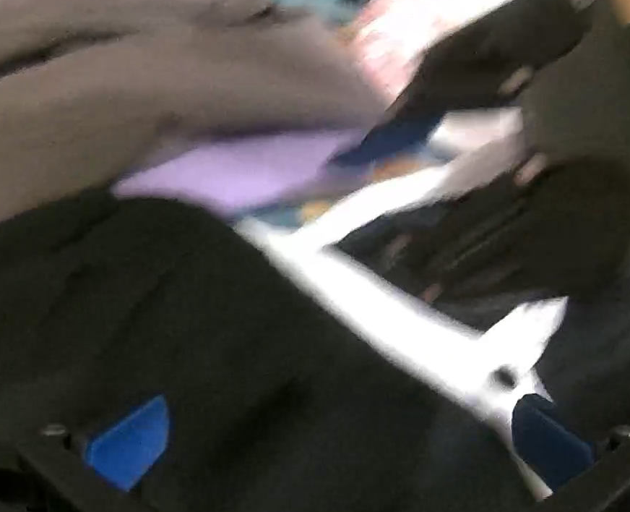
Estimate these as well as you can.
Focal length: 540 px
Question: Please tell me the depth of pixel 33,107 as seen from the camera.
Answer: 20.8 cm.

Question: What's the camera's distance to pixel 529,298?
Answer: 17.9 cm.

Question: At what distance from the camera does pixel 157,31 appear?
Answer: 25.5 cm.

Question: For pixel 578,79 and pixel 69,479, which is farther from the camera?
Answer: Pixel 578,79.

